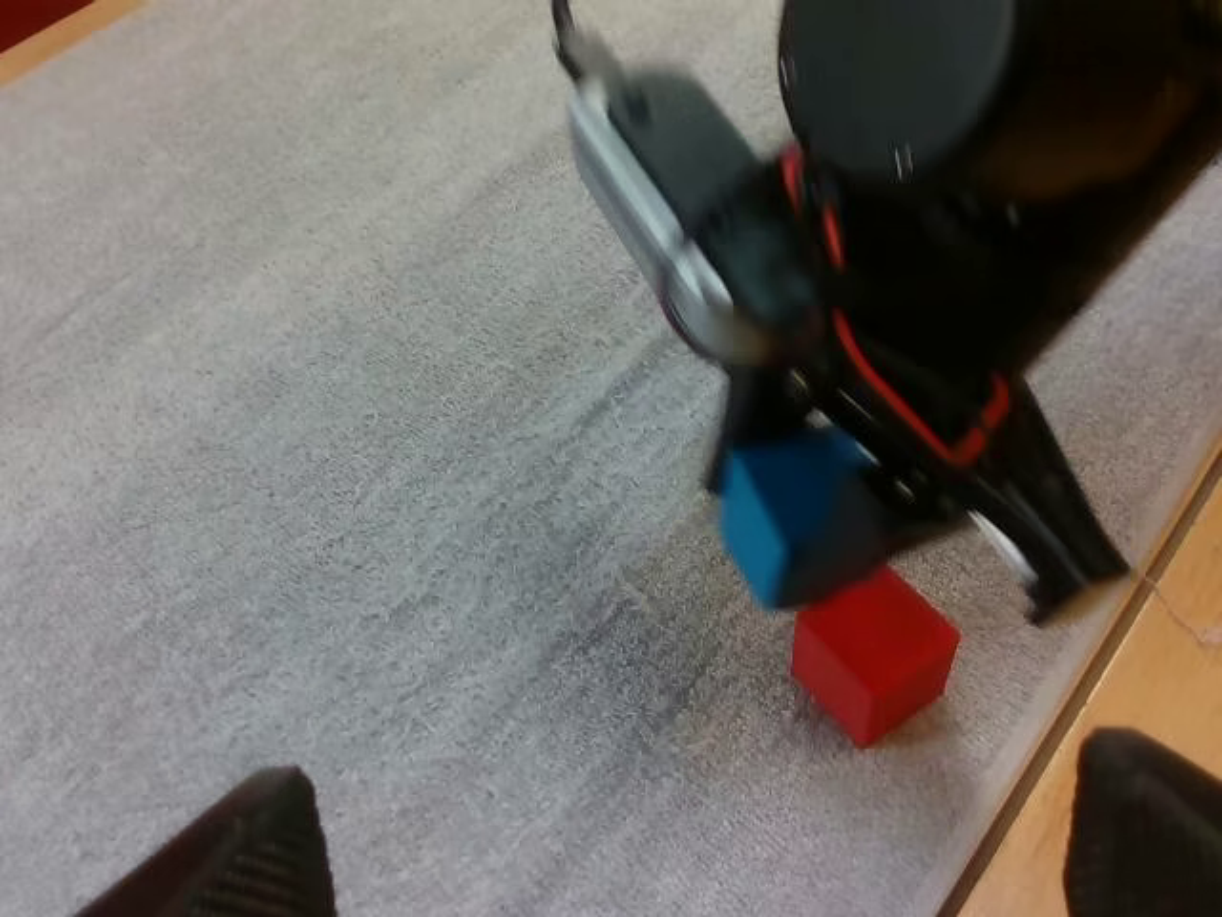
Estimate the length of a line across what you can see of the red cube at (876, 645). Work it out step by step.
True span ~ 5.6 cm
Endpoints: (816, 704), (926, 598)
Span in pixels = sqrt((926 - 816)**2 + (704 - 598)**2) = 153 px
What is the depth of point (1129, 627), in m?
0.432
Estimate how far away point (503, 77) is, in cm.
66.6
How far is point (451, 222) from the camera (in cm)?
59.2
